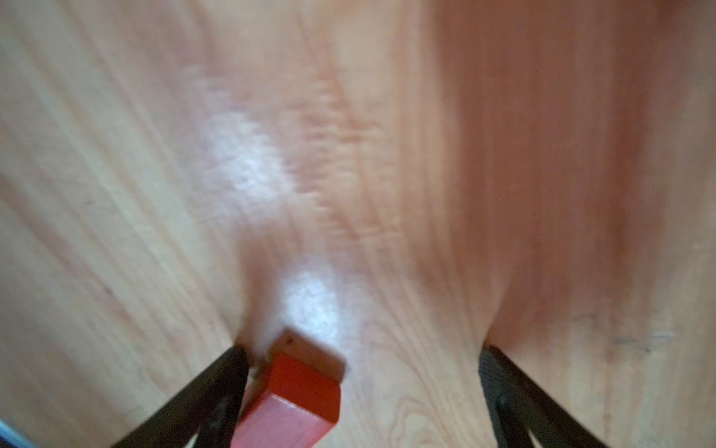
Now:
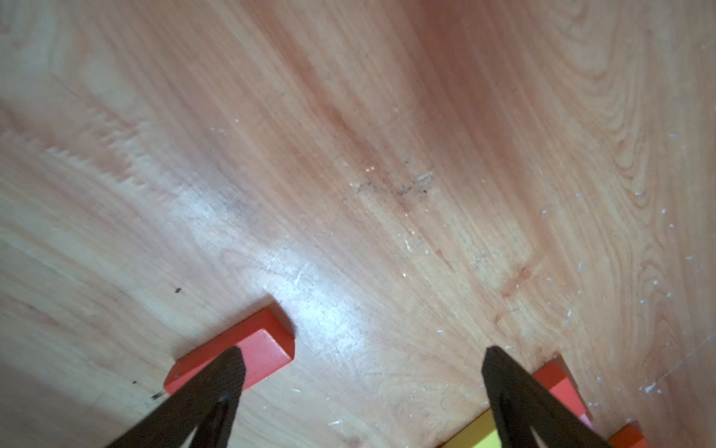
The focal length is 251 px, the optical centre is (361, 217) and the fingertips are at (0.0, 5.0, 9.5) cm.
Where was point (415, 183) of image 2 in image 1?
[645, 337]
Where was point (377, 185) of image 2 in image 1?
[599, 322]
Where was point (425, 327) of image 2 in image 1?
out of view
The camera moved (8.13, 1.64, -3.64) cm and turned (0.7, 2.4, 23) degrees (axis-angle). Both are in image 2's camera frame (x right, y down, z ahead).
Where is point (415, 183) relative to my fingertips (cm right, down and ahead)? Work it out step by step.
Same point in image 1: (645, 337)
Lens distortion: small
Without the rotation = (645, 337) rotated by (-0.7, -2.4, -23) degrees = (646, 221)
Disparity in x = 646 - 415 = 231 px
Pixels from centre = 646 - 361 = 285 px
Depth = (focal length · move right - pixels from centre · move ahead) / disparity = (251 · 8.13 - 285 · (-3.64)) / 231 = (2040.63 - (-1037.4)) / 231 = 3078.03 / 231 = 13.3 cm
Right of the camera = (x - centre x) · depth / focal length = (415 - 361) · 13.3 / 251 = 2.9 cm
Down from the camera = (y - centre y) · depth / focal length = (183 - 217) · 13.3 / 251 = -1.8 cm
From the fingertips = (right, down, depth) - fingertips = (2.9, -1.8, 13.3) - (0.0, 5.0, 9.5) = (2.9, -6.8, 3.8) cm
Would the fingertips close on that exact spot? no
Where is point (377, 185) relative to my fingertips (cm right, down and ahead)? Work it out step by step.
Same point in image 1: (599, 322)
Lens distortion: small
Without the rotation = (599, 322) rotated by (-0.7, -2.4, -23) degrees = (602, 225)
Disparity in x = 602 - 377 = 225 px
Pixels from centre = 602 - 361 = 241 px
Depth = (focal length · move right - pixels from centre · move ahead) / disparity = (251 · 8.13 - 241 · (-3.64)) / 225 = (2040.63 - (-877.24)) / 225 = 2917.87 / 225 = 13.0 cm
Right of the camera ≈ 0.8 cm
Down from the camera ≈ -1.5 cm
From the fingertips = (right, down, depth) - fingertips = (0.8, -1.5, 13.0) - (0.0, 5.0, 9.5) = (0.8, -6.5, 3.5) cm
Would the fingertips close on that exact spot? no
